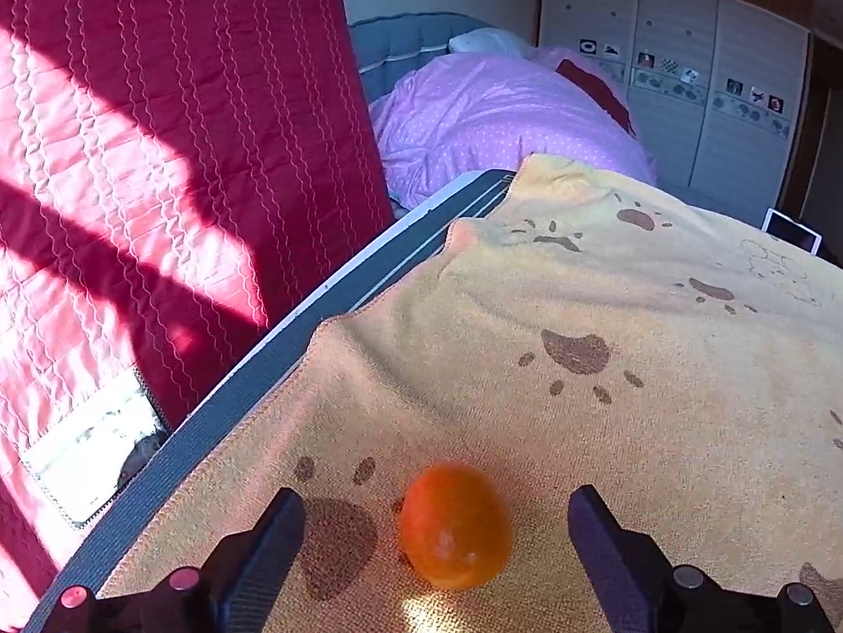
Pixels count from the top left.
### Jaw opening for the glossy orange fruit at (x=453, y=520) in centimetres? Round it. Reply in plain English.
The glossy orange fruit at (x=453, y=520) has a width of 4 cm.

